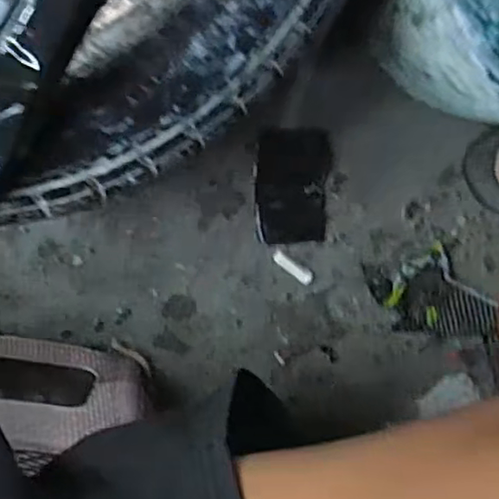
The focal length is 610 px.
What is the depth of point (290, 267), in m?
0.621
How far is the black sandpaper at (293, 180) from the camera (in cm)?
61.1
